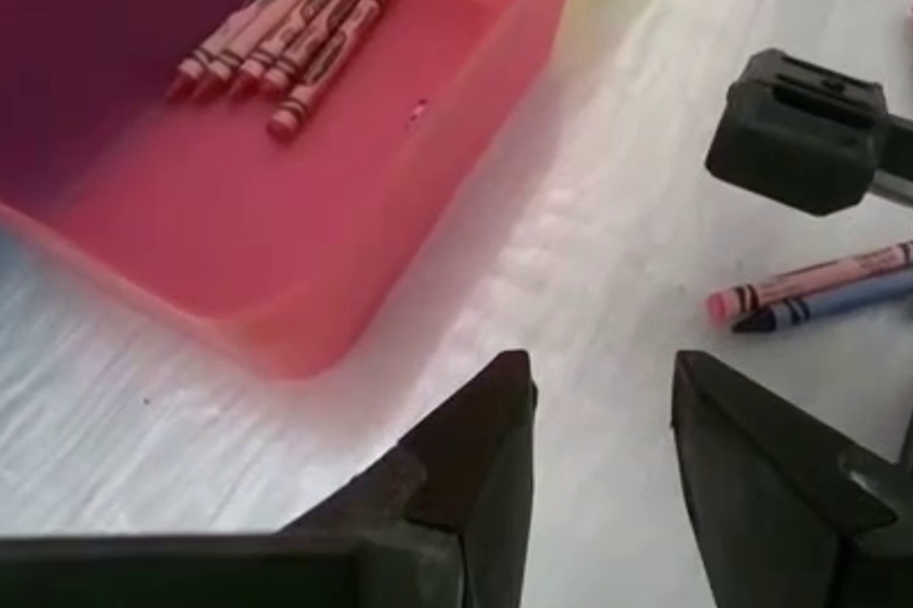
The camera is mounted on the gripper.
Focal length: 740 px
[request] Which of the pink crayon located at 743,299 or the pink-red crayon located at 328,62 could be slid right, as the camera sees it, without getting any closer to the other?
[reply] The pink crayon
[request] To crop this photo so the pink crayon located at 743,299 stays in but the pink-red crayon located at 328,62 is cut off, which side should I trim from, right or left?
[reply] Left
